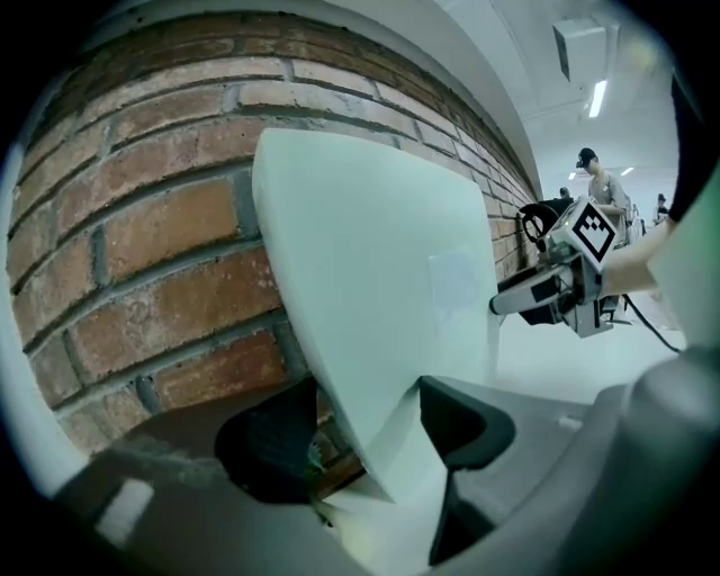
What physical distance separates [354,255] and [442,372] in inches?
3.89

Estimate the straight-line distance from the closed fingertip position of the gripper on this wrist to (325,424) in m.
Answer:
0.088

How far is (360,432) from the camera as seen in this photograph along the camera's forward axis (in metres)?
0.068

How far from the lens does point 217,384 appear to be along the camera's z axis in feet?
0.294

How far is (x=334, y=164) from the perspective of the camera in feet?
0.201

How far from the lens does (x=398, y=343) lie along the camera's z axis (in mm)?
80

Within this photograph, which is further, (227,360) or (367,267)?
(227,360)

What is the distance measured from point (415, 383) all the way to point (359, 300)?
0.202 feet

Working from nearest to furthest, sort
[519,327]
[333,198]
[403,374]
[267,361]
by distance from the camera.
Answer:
[333,198] → [403,374] → [267,361] → [519,327]

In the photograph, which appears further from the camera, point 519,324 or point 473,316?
point 519,324

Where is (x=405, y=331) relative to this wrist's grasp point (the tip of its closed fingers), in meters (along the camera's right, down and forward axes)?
(0.013, -0.033, -0.027)

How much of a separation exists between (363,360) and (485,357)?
0.454 feet

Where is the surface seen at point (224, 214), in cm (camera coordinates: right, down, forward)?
(-9.5, -5.3, 9.1)

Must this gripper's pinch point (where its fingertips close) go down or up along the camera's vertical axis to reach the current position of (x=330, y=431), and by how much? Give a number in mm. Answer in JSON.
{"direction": "down", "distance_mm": 84}

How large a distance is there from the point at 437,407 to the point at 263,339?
0.379ft

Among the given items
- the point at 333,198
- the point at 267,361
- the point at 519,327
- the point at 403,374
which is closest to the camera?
the point at 333,198

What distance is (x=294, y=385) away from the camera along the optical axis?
2.74 inches

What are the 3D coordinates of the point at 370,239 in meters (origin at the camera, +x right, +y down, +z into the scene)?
(0.003, -0.023, 0.071)

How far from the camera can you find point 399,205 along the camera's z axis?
3.18 inches

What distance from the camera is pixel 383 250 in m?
0.075

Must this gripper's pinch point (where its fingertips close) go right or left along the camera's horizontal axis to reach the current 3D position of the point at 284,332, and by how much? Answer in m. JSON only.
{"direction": "left", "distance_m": 0.067}

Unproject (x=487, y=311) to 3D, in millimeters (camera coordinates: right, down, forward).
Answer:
(118, 18, 140)

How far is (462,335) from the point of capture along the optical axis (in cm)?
11.5

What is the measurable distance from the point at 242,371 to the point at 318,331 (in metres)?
0.092

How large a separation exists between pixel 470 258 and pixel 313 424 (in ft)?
0.506

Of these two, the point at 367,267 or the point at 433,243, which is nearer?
the point at 367,267

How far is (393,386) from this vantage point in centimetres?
7.8
